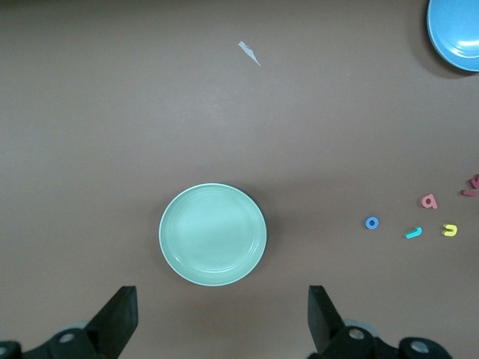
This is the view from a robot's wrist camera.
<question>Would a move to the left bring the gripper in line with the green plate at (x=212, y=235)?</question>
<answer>Yes.</answer>
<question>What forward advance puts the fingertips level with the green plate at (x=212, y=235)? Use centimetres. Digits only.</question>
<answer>38.5</answer>
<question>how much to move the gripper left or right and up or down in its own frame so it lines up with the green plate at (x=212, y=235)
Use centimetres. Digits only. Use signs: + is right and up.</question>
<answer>-4.7, -7.2</answer>
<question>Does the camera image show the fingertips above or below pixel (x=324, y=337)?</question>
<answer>Above.</answer>
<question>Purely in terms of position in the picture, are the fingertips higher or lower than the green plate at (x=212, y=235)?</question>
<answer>Lower.</answer>
